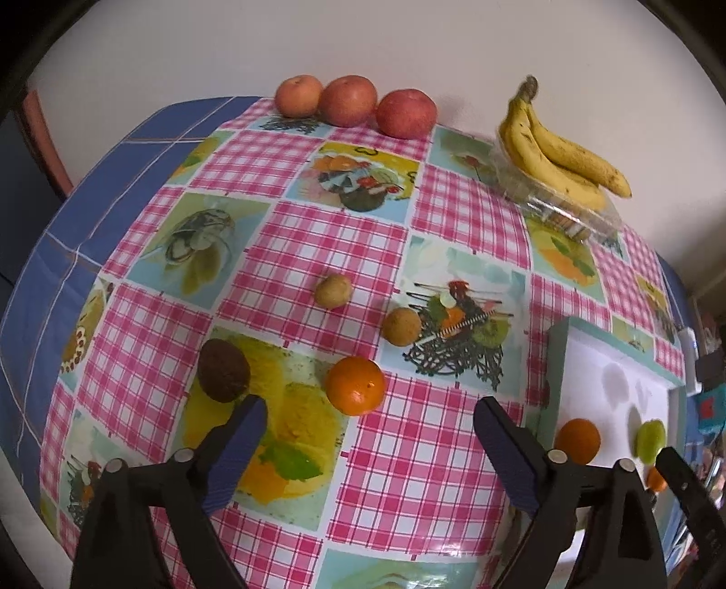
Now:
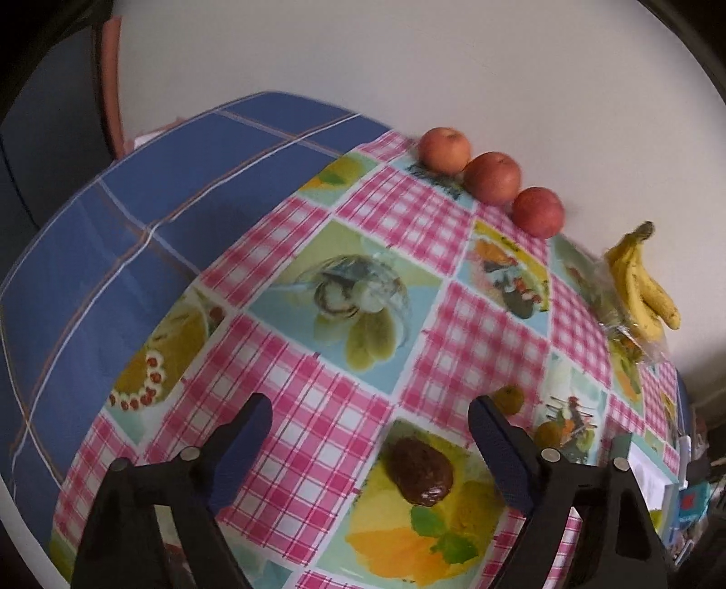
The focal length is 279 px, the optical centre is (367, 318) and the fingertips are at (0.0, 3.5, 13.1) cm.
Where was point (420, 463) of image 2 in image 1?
[212, 359]
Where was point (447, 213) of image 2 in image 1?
[290, 147]
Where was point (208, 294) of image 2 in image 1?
[105, 278]
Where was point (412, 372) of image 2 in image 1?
[231, 286]
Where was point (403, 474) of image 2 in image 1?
[203, 372]
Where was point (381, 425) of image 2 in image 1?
[203, 335]
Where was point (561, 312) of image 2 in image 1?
[434, 196]
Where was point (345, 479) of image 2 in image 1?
[179, 384]
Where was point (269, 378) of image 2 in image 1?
[135, 319]
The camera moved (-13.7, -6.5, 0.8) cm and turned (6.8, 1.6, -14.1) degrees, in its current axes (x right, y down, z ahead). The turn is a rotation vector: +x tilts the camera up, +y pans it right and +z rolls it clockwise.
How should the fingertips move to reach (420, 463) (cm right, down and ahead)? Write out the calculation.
Match in image 1: (212, 359)
Lens distortion: too large to triangulate
Depth by eye ≈ 13.8 cm
Right of the camera ≈ 3.0 cm
Down from the camera ≈ 8.1 cm
From the fingertips = (right, down, depth) − fingertips = (3.0, 8.1, 13.8) − (0.0, 3.5, 13.1) = (3.0, 4.6, 0.7) cm
Between the fingers? no
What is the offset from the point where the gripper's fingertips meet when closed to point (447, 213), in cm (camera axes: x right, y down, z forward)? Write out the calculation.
Match in image 1: (290, 147)
Lens distortion: too large to triangulate
Depth by eye ≈ 28.2 cm
Right of the camera ≈ 8.8 cm
Down from the camera ≈ -11.6 cm
From the fingertips = (right, down, depth) − fingertips = (8.8, -11.6, 28.2) − (0.0, 3.5, 13.1) = (8.8, -15.1, 15.1) cm
Between the fingers? no
